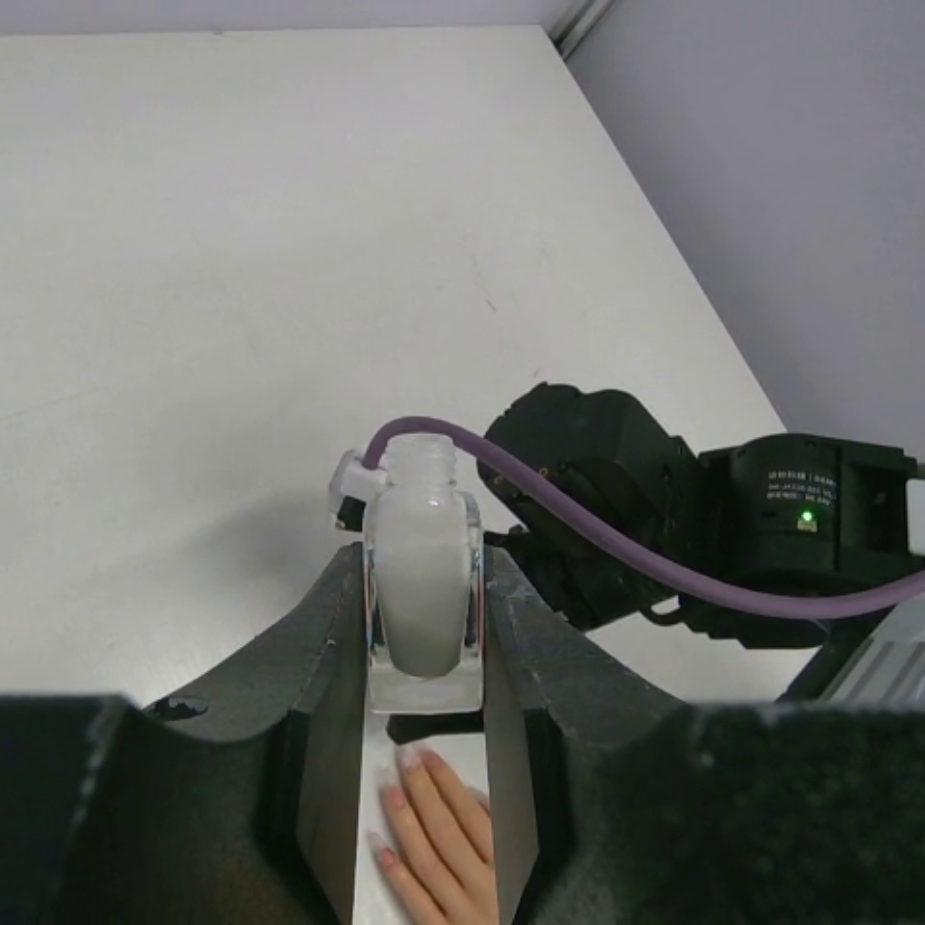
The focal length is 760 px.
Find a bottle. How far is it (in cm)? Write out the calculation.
Position in the image: (421, 525)
Endpoints: (423, 436), (423, 712)
Size in the image = 712 − 436 = 276 px
Actual size ≈ 4.9 cm
Distance from the camera = focal length × actual size / size in the image = 760 × 4.9 / 276 = 13.5 cm
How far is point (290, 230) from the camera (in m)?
0.555
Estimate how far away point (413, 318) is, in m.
0.586
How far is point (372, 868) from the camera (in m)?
0.433
